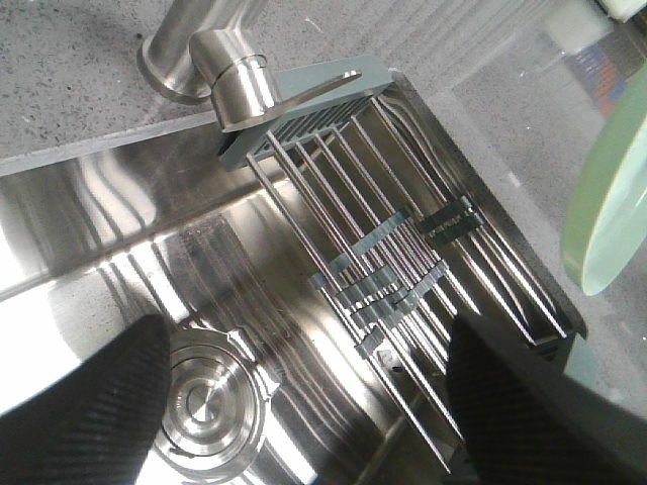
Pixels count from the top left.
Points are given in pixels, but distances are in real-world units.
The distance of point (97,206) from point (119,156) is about 0.060 metres.
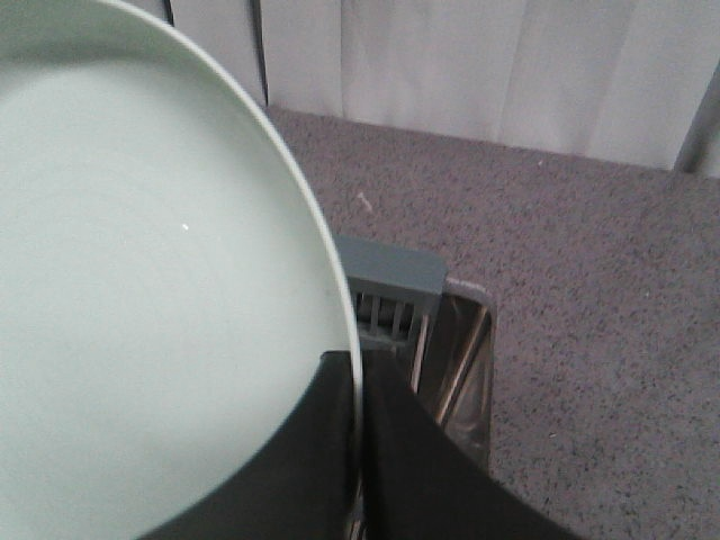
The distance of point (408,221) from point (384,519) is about 0.360 metres.
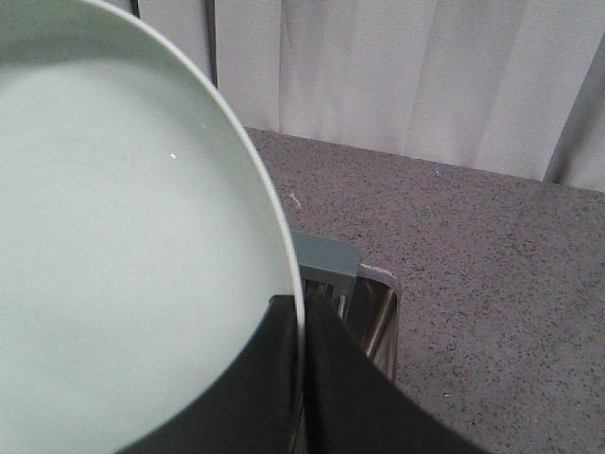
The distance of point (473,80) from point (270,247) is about 0.396 metres.
